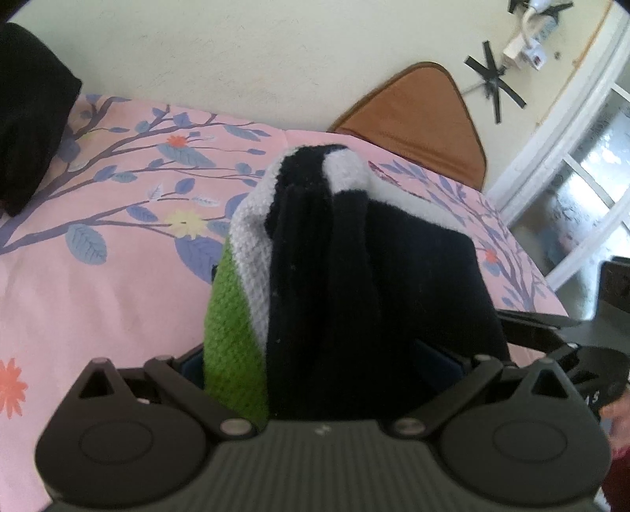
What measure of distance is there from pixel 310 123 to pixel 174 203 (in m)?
0.280

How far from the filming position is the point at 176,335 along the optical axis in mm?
140

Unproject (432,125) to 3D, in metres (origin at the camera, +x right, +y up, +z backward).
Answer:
(0.194, 0.249, -0.441)

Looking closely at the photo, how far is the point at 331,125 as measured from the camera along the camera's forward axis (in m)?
0.416

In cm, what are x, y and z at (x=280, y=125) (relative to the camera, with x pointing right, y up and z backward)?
(-6.0, 20.9, -39.1)

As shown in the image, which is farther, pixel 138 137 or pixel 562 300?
pixel 562 300

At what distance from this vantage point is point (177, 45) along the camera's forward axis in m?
0.247

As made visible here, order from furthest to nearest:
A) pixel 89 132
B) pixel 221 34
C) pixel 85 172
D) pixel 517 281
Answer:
pixel 517 281 → pixel 221 34 → pixel 89 132 → pixel 85 172

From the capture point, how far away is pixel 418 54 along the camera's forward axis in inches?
13.50

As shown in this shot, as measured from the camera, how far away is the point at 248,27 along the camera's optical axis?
26.1 centimetres

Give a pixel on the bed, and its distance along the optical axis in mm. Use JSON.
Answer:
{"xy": [98, 316], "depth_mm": 122}

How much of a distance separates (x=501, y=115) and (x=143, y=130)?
635mm

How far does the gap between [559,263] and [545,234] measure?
8.3 cm

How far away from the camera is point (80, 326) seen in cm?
11.3

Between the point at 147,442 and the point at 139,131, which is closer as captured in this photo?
the point at 147,442

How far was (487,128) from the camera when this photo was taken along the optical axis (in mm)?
491

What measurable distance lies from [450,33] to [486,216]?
1.110 ft

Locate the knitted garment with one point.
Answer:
[355,276]

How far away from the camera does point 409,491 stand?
3.9 cm
